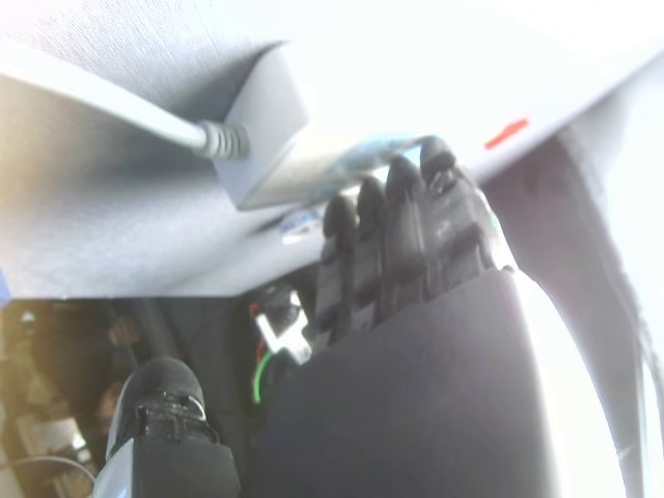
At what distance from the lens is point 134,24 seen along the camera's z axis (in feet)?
0.27

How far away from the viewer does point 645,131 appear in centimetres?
43.7

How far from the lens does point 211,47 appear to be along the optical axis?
9.7 cm

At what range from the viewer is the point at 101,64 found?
0.284ft

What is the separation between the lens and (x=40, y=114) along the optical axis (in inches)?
3.58

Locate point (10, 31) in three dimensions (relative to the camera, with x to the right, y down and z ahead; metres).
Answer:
(-0.072, -0.049, 0.068)

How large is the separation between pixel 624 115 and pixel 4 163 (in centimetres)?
60.7

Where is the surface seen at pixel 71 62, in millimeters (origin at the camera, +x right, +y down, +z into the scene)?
(-70, -50, 82)

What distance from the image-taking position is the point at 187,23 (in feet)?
0.28

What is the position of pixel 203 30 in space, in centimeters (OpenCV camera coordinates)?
(-4.1, -6.3, 9.1)

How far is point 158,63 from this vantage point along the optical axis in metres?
0.10

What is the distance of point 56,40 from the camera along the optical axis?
2.95 inches

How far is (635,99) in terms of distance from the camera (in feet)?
1.40
